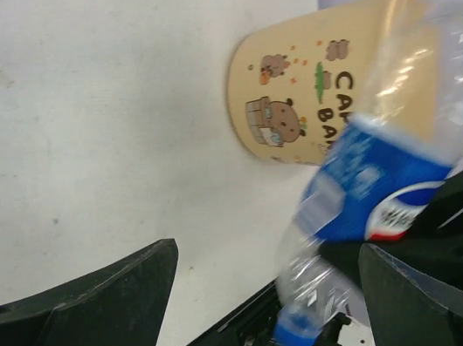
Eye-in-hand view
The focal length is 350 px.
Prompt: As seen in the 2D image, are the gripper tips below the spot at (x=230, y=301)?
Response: No.

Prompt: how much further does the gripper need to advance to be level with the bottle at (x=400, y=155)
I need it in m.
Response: 0.053 m.

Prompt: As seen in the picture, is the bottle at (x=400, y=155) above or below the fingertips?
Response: Above.

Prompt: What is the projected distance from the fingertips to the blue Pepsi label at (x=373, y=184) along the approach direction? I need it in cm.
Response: 4.7 cm.

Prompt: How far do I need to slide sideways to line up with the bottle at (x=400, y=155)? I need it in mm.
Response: Right 67 mm.

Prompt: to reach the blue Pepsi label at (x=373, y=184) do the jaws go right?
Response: Yes.

